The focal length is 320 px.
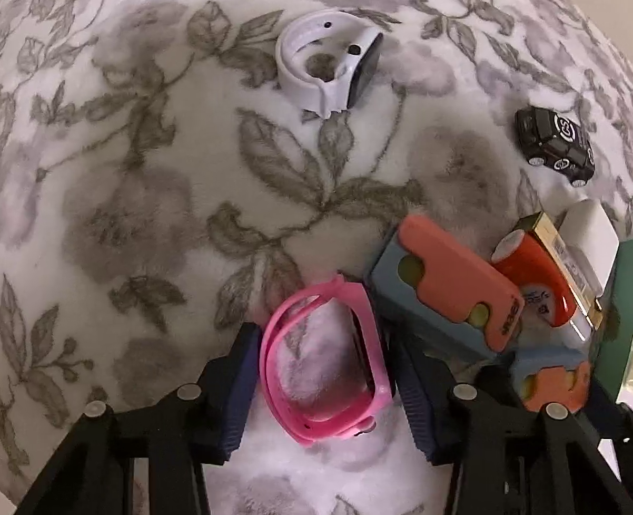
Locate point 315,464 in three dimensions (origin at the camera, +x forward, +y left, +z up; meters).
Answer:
(0.122, 0.001, -0.091)

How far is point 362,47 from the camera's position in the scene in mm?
114

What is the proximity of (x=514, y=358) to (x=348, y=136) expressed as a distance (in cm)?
12.7

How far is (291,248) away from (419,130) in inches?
3.42

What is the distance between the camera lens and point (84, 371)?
113 mm

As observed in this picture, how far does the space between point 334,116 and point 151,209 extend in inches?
3.68

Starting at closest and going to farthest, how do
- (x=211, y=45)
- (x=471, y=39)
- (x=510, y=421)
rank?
(x=510, y=421) → (x=211, y=45) → (x=471, y=39)

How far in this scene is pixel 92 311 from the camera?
117mm

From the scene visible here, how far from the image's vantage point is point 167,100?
133 millimetres

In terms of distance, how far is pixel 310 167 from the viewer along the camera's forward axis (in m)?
0.138

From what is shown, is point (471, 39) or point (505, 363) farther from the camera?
point (471, 39)

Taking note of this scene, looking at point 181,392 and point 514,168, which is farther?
point 514,168

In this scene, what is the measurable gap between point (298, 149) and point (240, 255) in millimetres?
53

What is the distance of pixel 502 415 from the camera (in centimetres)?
6.7

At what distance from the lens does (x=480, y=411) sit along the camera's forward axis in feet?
0.224

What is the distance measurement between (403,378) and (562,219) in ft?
0.483

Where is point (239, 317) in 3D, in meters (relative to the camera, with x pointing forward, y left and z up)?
(0.126, 0.031, -0.024)

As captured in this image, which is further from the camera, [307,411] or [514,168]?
[514,168]

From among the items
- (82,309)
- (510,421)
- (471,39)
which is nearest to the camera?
(510,421)

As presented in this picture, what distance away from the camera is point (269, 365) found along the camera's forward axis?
115mm

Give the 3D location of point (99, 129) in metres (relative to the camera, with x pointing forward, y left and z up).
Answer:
(0.126, 0.109, 0.063)

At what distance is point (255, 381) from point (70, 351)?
92mm

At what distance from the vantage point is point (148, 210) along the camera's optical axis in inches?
4.97
